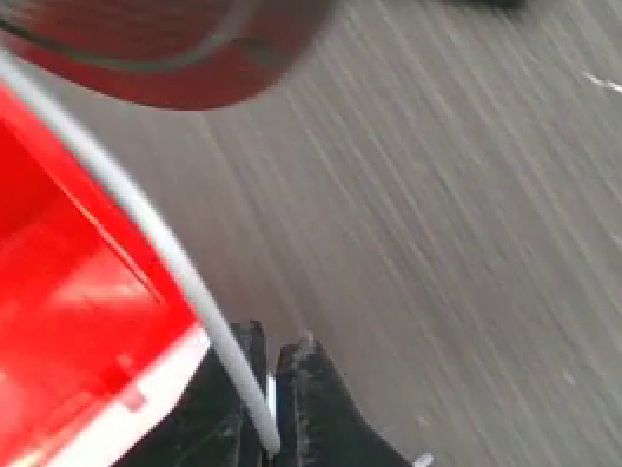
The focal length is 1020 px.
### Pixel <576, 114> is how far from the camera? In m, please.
0.390 meters.

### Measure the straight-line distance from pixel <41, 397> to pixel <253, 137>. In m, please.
0.130 meters.

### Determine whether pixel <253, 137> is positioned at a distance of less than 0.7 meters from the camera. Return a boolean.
True

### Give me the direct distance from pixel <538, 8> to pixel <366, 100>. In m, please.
0.077 meters.

